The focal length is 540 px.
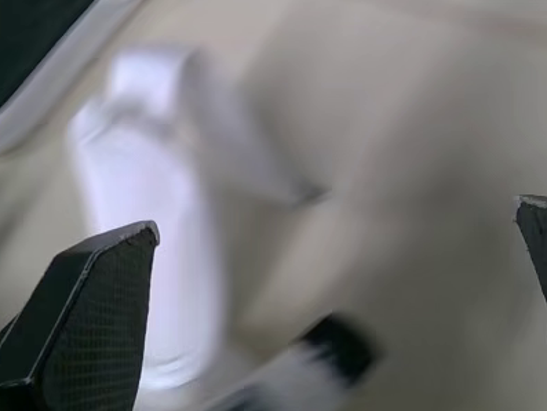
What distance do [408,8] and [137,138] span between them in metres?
0.152

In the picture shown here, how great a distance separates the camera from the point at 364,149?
214 millimetres

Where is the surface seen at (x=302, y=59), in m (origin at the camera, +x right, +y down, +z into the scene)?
(0.014, -0.067, 0.245)

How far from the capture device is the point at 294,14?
10.20 inches

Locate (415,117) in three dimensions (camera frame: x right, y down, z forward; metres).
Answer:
(0.057, -0.035, 0.212)

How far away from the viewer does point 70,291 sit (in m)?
0.071

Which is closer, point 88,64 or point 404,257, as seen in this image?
point 404,257

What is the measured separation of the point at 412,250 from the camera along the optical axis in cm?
18.9

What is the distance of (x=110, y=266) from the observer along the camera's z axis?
8.1cm

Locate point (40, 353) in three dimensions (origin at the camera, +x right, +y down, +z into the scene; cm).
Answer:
(-2.7, 1.7, 6.3)

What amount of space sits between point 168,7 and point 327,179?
0.147 m

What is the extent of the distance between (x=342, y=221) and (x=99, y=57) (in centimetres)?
16.4

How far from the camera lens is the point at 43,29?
27.7cm

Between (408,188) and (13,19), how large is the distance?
22.8cm

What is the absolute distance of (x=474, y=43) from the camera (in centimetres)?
21.8

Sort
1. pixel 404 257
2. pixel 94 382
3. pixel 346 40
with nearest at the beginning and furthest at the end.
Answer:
pixel 94 382 → pixel 404 257 → pixel 346 40

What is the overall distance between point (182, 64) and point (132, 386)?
8.8 cm

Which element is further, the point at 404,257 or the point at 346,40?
the point at 346,40

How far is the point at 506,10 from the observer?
0.723 feet

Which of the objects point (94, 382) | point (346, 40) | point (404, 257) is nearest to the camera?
point (94, 382)

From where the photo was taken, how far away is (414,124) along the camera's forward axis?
0.693 ft

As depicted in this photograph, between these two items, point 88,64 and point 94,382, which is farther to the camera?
point 88,64

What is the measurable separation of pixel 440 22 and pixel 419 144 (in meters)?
0.062
